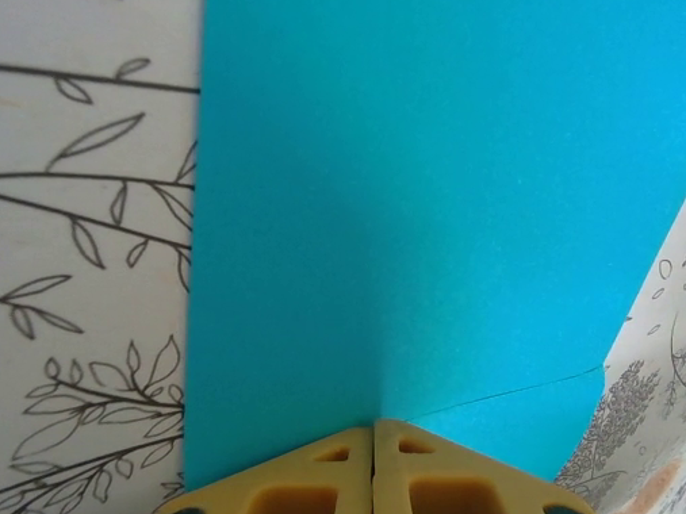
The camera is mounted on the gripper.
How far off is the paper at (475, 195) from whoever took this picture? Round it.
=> Around 0.08 m.
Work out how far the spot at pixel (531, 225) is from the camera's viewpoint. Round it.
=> Maybe 0.09 m.
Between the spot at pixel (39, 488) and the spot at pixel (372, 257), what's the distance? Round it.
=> About 0.05 m.
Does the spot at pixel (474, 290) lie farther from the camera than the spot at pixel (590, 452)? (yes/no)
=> No
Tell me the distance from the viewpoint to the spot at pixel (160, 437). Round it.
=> Roughly 0.07 m from the viewpoint.
